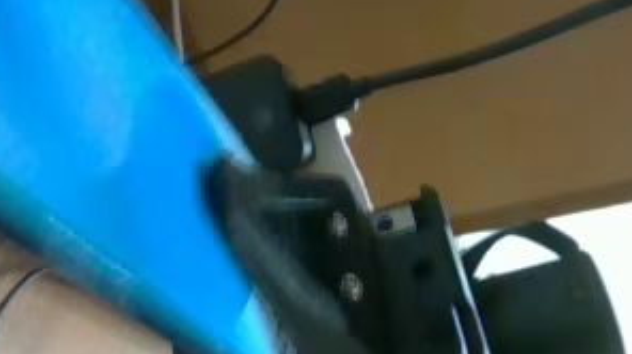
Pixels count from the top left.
Question: Camera-to-spot at 596,346 range?
A: 0.42 m B: 0.26 m C: 1.09 m D: 0.68 m
Answer: B

Question: What is the distance between the camera and the spot at 169,261?
A: 0.07 m B: 0.04 m C: 0.13 m D: 0.02 m
Answer: C

Question: Using depth, how far is the spot at 408,182 from the spot at 494,192?
A: 0.12 m B: 0.23 m
Answer: A

Question: Can you tell how far the spot at 408,182 is from the camera?
A: 3.08 m B: 5.43 m C: 1.74 m D: 0.99 m
Answer: D

